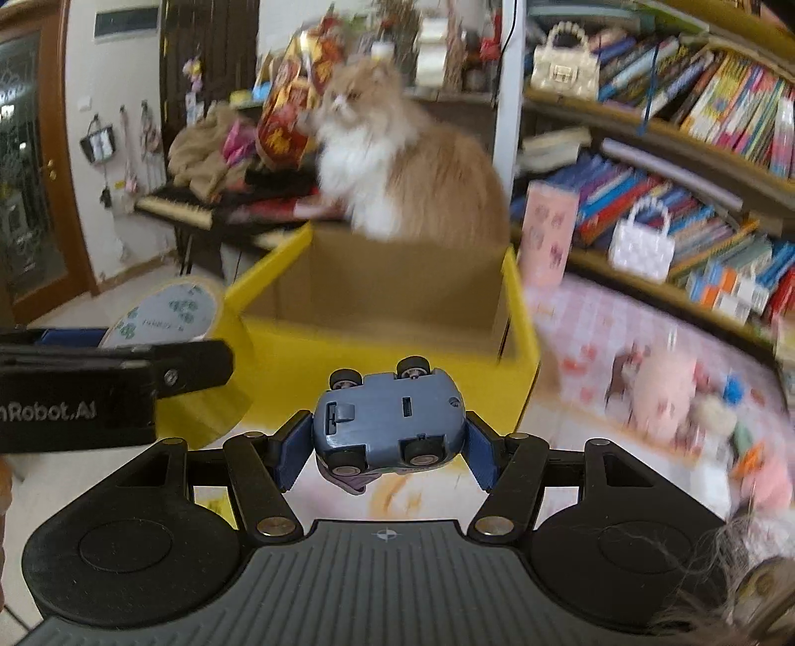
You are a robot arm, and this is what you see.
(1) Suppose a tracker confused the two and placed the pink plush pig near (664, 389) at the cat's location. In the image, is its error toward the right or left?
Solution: left
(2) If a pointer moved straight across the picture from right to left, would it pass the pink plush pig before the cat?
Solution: yes
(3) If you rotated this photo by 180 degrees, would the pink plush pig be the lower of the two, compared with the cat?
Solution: no
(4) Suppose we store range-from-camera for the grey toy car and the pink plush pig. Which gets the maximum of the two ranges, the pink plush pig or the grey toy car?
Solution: the pink plush pig
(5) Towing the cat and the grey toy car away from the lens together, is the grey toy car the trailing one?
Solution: yes
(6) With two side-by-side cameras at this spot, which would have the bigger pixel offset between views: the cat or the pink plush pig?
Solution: the pink plush pig
